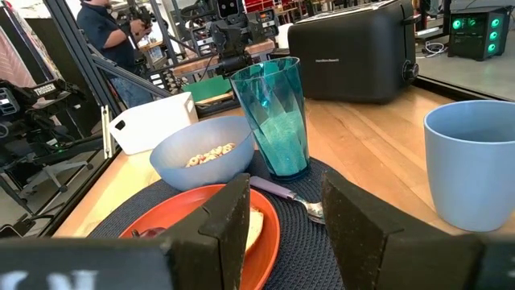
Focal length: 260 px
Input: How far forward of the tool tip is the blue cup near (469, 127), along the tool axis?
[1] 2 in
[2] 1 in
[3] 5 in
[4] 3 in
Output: [3]
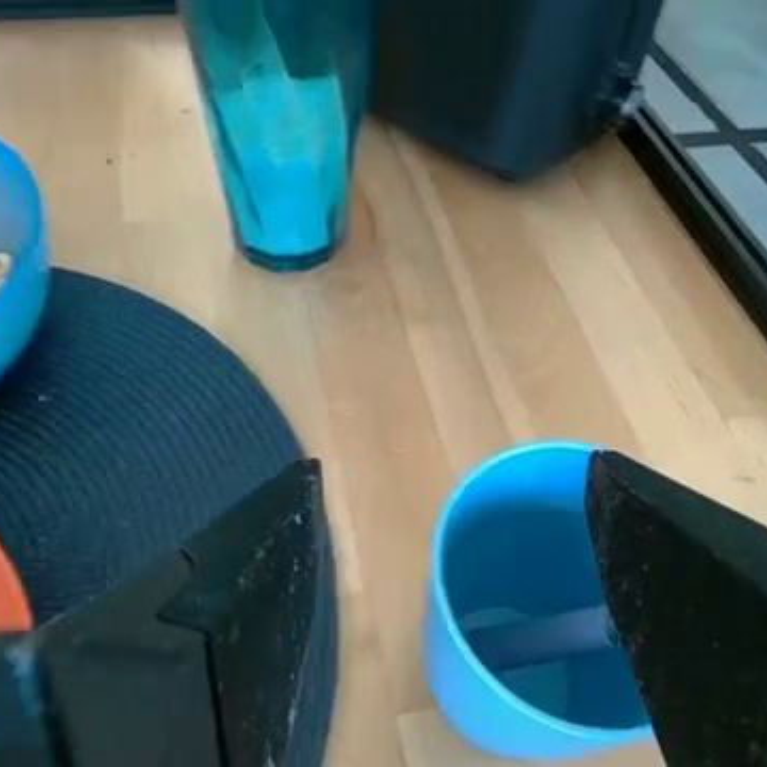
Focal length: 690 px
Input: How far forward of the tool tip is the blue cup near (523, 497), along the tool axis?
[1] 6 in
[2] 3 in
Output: [2]
